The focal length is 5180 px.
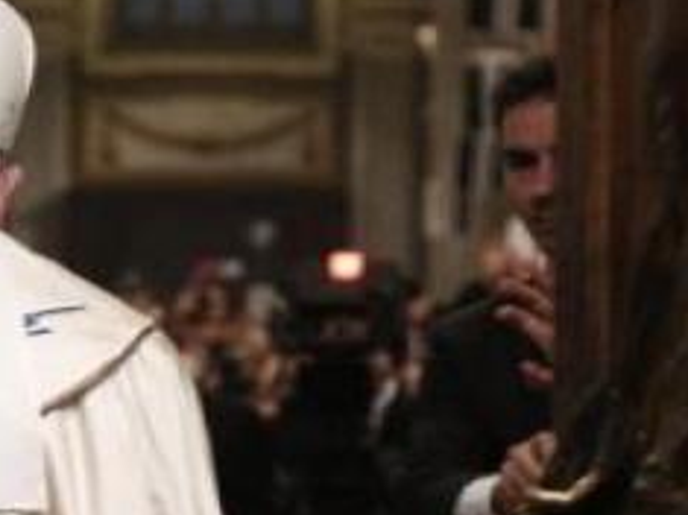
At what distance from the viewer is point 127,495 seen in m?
6.28

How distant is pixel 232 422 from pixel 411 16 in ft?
149

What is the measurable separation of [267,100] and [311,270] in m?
48.4

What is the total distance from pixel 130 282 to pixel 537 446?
73.5 ft

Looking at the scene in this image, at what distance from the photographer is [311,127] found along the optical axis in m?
59.8

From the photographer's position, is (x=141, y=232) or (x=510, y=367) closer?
(x=510, y=367)

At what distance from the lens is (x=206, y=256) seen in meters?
59.7

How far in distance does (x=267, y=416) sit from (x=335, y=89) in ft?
147

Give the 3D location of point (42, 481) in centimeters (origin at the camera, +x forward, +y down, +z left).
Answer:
(623, 27, 36)

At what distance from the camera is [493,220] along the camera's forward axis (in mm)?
24963

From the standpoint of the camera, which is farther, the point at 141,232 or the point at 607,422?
the point at 141,232

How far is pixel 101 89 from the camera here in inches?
2359

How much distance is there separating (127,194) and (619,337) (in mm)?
52450

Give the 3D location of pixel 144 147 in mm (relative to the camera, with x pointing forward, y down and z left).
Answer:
(59927, -1270, 2298)

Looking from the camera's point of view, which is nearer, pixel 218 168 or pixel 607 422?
pixel 607 422

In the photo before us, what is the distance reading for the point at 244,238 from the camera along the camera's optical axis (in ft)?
198

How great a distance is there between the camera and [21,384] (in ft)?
20.6

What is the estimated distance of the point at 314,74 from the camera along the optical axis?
60069mm

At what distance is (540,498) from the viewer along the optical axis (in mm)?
7953

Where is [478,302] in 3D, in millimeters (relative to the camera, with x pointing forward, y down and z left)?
(9346, 82, -242)

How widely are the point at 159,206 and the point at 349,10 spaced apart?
3266 mm
